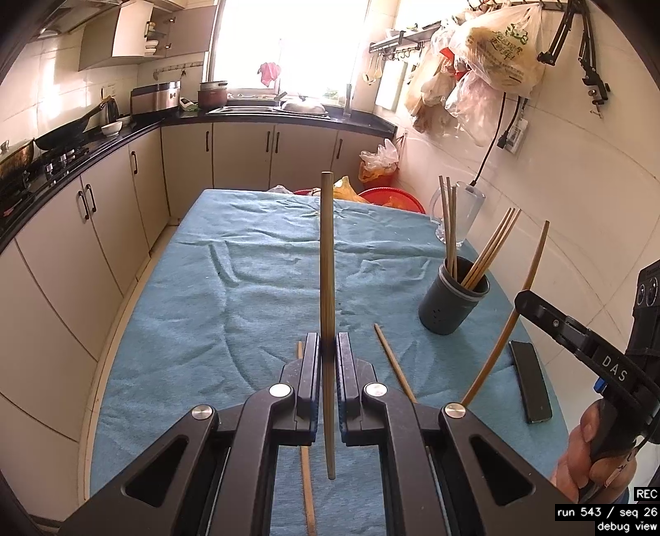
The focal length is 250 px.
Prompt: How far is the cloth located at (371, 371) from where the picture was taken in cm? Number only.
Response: 9.2

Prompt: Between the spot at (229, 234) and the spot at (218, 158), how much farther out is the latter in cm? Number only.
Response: 86.2

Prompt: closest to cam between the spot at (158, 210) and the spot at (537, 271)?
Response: spot at (537, 271)

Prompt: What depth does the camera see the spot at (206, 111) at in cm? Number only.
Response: 122.1

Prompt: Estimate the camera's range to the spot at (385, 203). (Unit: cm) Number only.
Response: 102.8

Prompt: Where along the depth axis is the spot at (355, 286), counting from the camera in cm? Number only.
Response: 40.4

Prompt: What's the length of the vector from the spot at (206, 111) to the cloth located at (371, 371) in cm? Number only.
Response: 173.9

